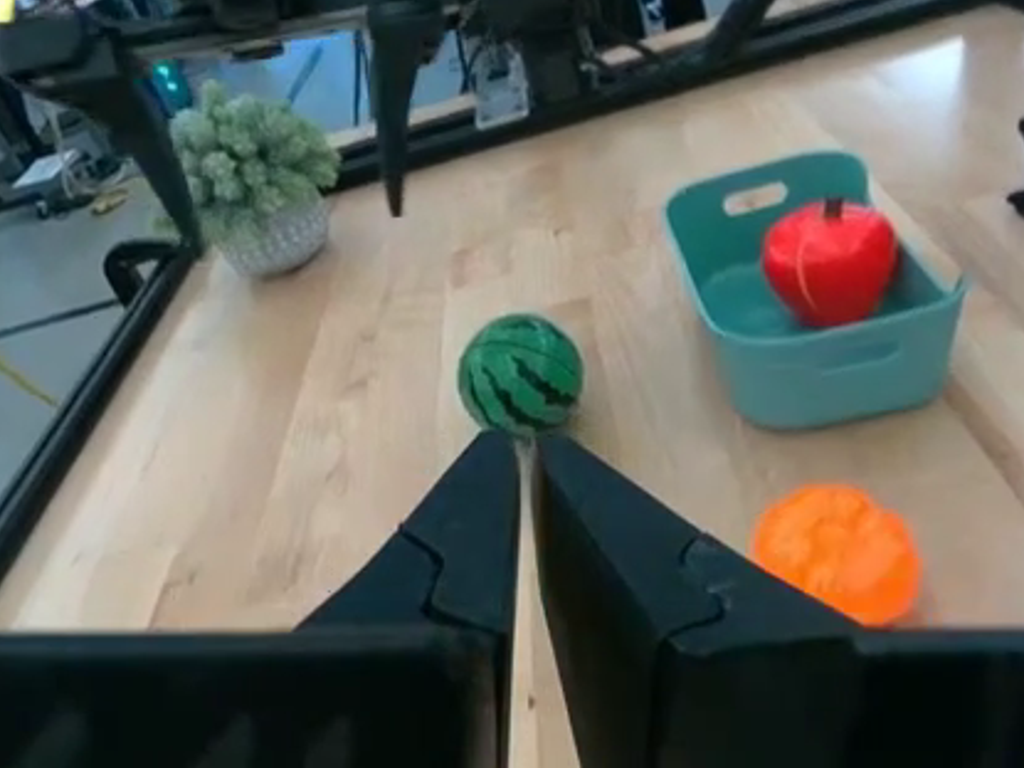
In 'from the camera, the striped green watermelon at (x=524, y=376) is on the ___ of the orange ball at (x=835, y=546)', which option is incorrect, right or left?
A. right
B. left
A
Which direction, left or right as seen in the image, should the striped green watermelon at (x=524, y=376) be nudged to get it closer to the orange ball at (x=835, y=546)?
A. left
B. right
B
